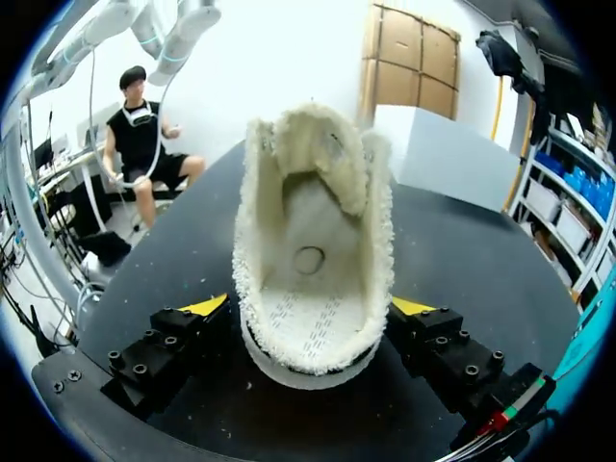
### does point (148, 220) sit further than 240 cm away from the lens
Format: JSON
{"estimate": false}

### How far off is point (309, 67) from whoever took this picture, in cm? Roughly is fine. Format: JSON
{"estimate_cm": 113}

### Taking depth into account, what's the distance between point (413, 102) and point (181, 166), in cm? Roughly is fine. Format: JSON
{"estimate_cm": 166}

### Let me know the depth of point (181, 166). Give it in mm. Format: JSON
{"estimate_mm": 1112}

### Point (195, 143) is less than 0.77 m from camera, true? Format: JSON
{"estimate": false}

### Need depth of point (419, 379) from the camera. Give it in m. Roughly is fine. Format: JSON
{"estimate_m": 0.08}

